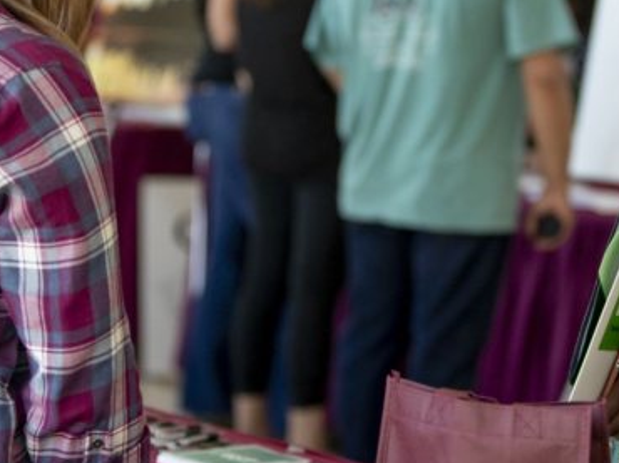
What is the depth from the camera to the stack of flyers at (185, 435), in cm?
241.0
